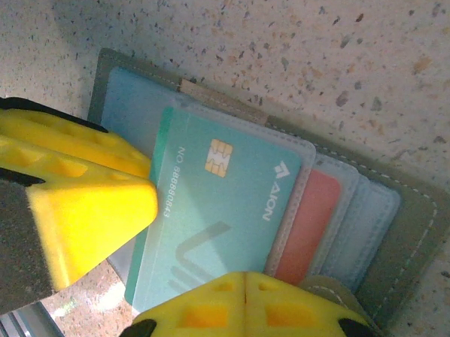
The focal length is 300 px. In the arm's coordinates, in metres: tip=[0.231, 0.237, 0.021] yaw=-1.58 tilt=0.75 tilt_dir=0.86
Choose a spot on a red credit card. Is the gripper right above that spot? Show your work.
Red credit card: pixel (305, 220)
Spot straight below the gripper: (267, 276)
Gap right in the image ~ 0.019 m
Gap up in the image ~ 0.022 m
Image right, in the arm's axes = (cos(yaw), sin(yaw)) = (cos(-1.58), sin(-1.58)) = (-0.009, -1.000)
Image up, in the arm's axes = (-sin(yaw), cos(yaw)) = (1.000, -0.009)
Move = gap right * image right + gap up * image up = 0.019 * (-0.009, -1.000) + 0.022 * (1.000, -0.009) = (0.022, -0.019) m
New position = tip + move = (0.231, 0.237) + (0.022, -0.019) = (0.253, 0.218) m
Distance to move = sqrt(0.022**2 + (-0.019)**2) = 0.029 m
Lined up (within 0.02 m)? 0.029 >= 0.02, so no
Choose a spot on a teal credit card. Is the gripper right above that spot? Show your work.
Teal credit card: pixel (226, 205)
Spot straight below the gripper: (267, 276)
Gap right in the image ~ -0.005 m
Gap up in the image ~ 0.026 m
Image right, in the arm's axes = (cos(yaw), sin(yaw)) = (cos(-1.58), sin(-1.58)) = (-0.009, -1.000)
Image up, in the arm's axes = (-sin(yaw), cos(yaw)) = (1.000, -0.009)
Move = gap right * image right + gap up * image up = -0.005 * (-0.009, -1.000) + 0.026 * (1.000, -0.009) = (0.026, 0.005) m
New position = tip + move = (0.231, 0.237) + (0.026, 0.005) = (0.257, 0.242) m
Distance to move = sqrt(0.026**2 + 0.005**2) = 0.026 m
Lined up (within 0.02 m)? 0.026 >= 0.02, so no
